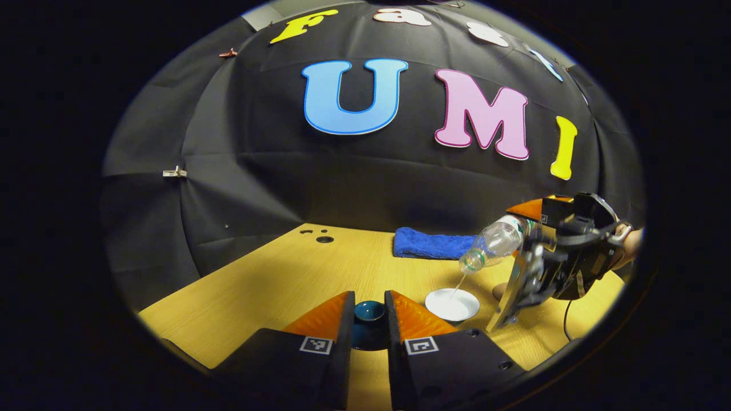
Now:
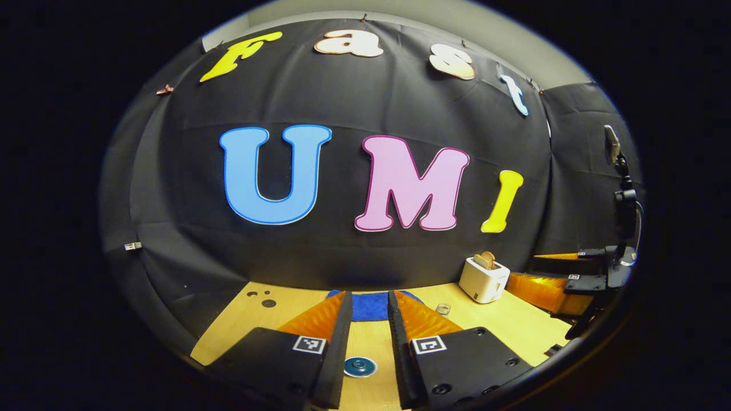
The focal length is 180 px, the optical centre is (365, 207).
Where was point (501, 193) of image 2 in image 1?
[561, 137]
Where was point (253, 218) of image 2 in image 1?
[330, 129]
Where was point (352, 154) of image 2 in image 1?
[428, 81]
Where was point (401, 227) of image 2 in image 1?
[479, 147]
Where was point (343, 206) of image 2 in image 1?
[422, 121]
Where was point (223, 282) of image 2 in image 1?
[274, 222]
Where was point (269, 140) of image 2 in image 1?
[351, 68]
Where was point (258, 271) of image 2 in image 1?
[318, 208]
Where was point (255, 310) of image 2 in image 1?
[306, 245]
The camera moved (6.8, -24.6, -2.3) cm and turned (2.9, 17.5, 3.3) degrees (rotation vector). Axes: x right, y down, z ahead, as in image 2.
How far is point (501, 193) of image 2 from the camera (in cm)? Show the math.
Same point in image 1: (561, 137)
Lens distortion: too large to triangulate
Estimated depth ≈ 52.9 cm
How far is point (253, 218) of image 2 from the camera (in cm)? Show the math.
Same point in image 1: (330, 129)
Lens distortion: too large to triangulate
Estimated depth ≈ 43.1 cm
